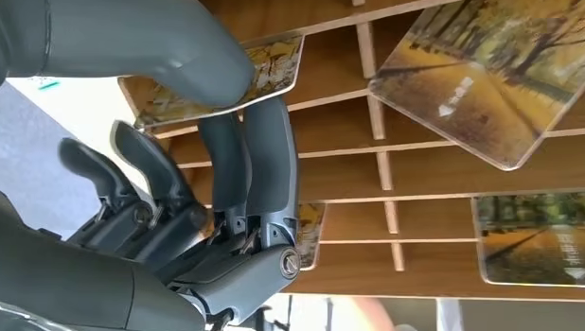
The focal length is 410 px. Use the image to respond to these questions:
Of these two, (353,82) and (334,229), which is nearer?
(353,82)

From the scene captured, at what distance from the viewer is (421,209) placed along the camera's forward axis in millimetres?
192

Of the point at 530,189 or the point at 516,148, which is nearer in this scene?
the point at 516,148

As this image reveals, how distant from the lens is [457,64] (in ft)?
0.455

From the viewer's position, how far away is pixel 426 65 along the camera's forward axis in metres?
0.142

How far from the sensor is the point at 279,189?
0.466 feet

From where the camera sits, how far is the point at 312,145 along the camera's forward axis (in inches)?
6.84

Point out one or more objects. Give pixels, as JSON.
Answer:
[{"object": "room key", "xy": [216, 85]}]

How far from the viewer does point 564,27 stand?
0.429 ft

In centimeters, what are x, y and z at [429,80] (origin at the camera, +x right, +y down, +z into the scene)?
(4.4, -2.8, 14.1)

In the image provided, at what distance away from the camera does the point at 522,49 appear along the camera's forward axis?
0.436 ft

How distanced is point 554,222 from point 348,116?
83 millimetres

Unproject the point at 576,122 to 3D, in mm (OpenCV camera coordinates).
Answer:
(94, -14, 145)

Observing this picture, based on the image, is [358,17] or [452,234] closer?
[358,17]

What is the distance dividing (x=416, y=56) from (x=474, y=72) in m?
0.019

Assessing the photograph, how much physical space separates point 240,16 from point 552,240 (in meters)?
0.138

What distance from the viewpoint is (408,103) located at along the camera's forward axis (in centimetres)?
14.1

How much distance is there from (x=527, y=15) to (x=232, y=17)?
100mm
